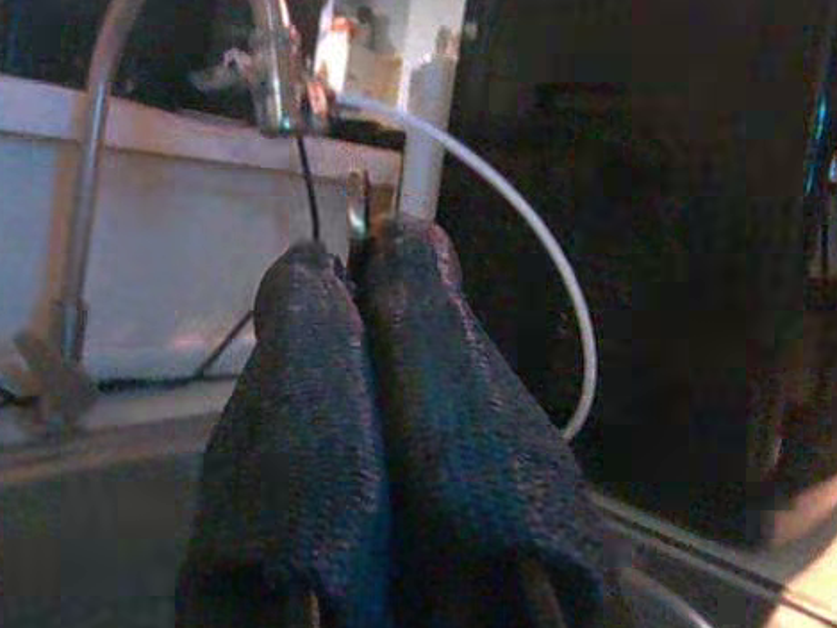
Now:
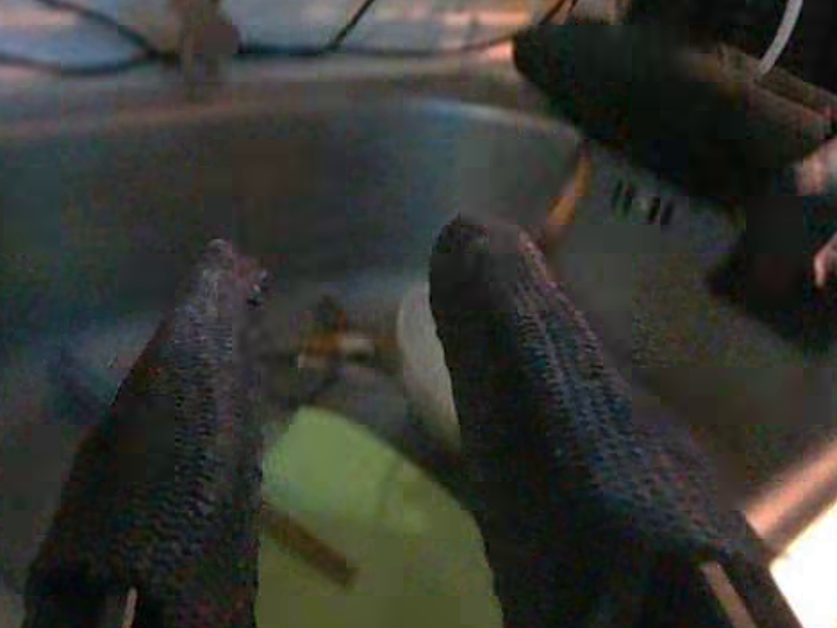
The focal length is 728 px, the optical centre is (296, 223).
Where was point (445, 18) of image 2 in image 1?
hidden
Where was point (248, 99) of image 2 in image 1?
[106, 446]
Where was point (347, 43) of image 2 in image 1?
[212, 371]
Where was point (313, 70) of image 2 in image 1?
[176, 403]
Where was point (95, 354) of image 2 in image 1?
out of view
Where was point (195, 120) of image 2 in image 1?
[46, 477]
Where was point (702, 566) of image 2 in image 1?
on the gripper
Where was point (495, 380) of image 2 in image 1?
on the gripper
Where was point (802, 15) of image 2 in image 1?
[608, 357]
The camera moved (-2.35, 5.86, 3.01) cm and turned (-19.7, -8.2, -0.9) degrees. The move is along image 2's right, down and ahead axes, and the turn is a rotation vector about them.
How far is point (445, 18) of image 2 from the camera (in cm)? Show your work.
In image 1: hidden, so can't triangulate
Depth by eye ≈ 69.5 cm
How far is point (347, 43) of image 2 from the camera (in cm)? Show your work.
In image 1: (212, 371)
Lens distortion: small
Corrected for the turn = (212, 371) rotated by (19.7, 8.2, 0.9) degrees = (318, 117)
Disparity in y = 117 - 43 = 74 px
Pixels from centre = 117 - 223 = -106 px
Depth = (focal length × move down - pixels from centre × move ahead) / disparity = (728 × 5.86 - (-106) × 3.01) / 74 = (4266.08 - (-319.06)) / 74 = 4585.14 / 74 = 62.0 cm
